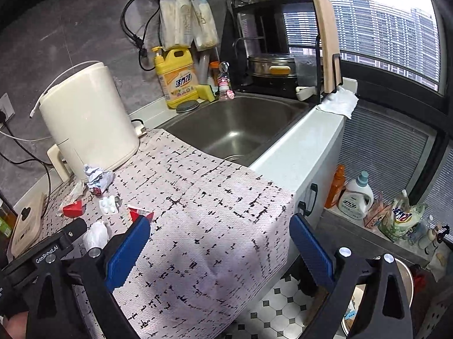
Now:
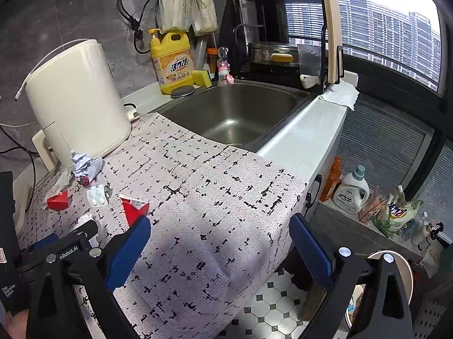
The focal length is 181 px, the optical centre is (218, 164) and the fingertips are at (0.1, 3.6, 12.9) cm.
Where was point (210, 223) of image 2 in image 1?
[203, 230]
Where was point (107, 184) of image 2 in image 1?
[117, 195]
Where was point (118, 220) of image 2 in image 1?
[127, 226]
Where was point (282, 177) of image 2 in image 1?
[270, 189]
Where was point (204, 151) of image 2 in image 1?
[203, 165]
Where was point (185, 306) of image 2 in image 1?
[178, 298]
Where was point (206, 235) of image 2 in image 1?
[199, 240]
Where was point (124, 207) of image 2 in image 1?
[132, 215]
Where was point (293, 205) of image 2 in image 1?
[278, 215]
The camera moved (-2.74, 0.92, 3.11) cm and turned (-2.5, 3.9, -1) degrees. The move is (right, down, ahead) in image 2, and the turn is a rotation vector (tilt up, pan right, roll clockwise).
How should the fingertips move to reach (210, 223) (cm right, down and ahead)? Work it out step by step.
In image 1: (203, 230)
Lens distortion: small
With the camera's turn undone = (203, 230) rotated by (2.5, -3.9, 1) degrees = (190, 221)
Parallax in x = 190 − 210 = -20 px
Pixels from centre = 190 − 218 = -28 px
Depth = (focal length × move right − pixels from centre × move ahead) / parallax = (181 × (-2.74) − (-28) × 3.11) / (-20) = (-495.94 − (-87.08)) / (-20) = -408.86 / (-20) = 20.4 cm
Right of the camera ≈ -1.0 cm
Down from the camera ≈ 7.0 cm
From the fingertips = (right, down, depth) − fingertips = (-1.0, 7.0, 20.4) − (0.1, 3.6, 12.9) = (-1.1, 3.4, 7.5) cm
Between the fingers? no
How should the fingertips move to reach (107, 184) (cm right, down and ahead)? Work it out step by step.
In image 1: (117, 195)
Lens distortion: too large to triangulate
Depth ≈ 28.2 cm
Right of the camera ≈ -20.4 cm
Down from the camera ≈ 3.7 cm
From the fingertips = (right, down, depth) − fingertips = (-20.4, 3.7, 28.2) − (0.1, 3.6, 12.9) = (-20.5, 0.1, 15.3) cm
Between the fingers? no
